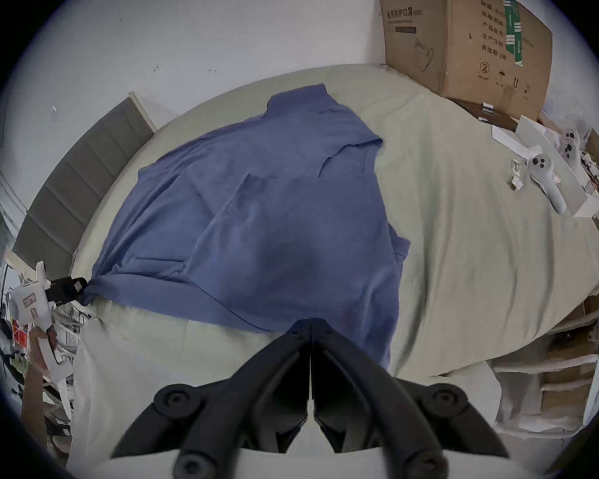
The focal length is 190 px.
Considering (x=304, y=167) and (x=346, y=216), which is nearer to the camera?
(x=346, y=216)

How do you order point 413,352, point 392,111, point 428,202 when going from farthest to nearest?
point 392,111 > point 428,202 > point 413,352

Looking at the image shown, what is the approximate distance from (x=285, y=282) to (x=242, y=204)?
4.19 inches

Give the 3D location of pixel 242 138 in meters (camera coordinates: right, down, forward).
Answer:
(-0.124, -0.215, 0.362)

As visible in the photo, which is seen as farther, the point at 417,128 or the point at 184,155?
the point at 184,155

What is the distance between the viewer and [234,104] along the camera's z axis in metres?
0.574

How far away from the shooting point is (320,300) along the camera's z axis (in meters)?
0.155

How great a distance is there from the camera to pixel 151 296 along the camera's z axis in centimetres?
19.3

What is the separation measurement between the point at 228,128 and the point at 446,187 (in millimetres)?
458

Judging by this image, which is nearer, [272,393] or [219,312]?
[272,393]

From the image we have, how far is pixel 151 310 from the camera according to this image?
0.634 feet

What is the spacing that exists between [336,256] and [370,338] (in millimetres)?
77

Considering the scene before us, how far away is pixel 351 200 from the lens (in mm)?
202

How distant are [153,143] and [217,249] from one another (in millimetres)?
971

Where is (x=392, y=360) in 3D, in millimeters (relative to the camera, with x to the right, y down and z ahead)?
(74, 97, 121)

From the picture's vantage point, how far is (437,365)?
107mm

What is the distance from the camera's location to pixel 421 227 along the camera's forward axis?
0.172 meters

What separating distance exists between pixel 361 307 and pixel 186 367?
190 millimetres

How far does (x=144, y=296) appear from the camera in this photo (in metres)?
0.194

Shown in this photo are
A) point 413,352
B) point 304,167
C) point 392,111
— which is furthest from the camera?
point 392,111

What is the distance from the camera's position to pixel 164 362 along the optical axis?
15.7 cm

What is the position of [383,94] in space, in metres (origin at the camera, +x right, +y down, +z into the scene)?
(0.210, -0.372, 0.368)

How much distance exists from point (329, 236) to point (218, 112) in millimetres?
689
